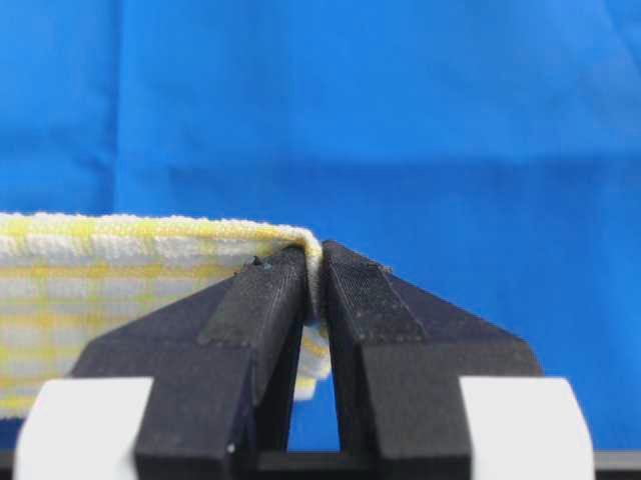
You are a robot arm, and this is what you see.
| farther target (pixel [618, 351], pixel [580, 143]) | Pixel [580, 143]. |
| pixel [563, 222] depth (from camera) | 284 millimetres. |
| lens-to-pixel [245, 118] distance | 285 millimetres. |
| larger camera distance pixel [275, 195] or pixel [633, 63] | Pixel [633, 63]. |
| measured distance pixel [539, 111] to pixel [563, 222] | 59 millimetres. |
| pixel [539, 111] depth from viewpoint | 307 millimetres. |
